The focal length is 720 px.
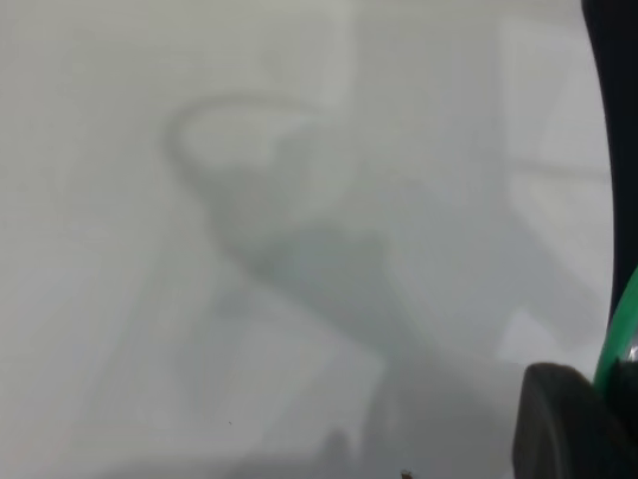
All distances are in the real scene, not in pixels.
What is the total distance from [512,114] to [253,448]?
17.4 cm

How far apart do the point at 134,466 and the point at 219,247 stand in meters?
0.081

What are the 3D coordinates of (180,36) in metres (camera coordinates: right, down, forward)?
(-0.057, -0.084, 0.304)

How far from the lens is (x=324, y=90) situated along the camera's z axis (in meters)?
0.302

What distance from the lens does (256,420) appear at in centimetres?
24.2

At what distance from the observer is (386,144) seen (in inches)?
11.66

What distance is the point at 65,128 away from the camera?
0.918ft

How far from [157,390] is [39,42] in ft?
0.498

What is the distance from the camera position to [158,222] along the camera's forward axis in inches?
10.52

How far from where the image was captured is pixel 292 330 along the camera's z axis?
0.840 feet

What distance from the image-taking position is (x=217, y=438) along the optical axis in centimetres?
23.8

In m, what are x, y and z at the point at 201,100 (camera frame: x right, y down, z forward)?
(-0.047, -0.056, 0.293)

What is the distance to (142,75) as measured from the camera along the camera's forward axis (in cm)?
29.4

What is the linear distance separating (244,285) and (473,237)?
3.60 inches

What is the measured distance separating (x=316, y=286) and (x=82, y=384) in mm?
87

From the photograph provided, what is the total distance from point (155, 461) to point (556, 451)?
6.57 inches

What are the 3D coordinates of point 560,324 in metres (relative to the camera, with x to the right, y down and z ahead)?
(0.090, 0.032, 0.274)

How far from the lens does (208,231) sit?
0.268 meters
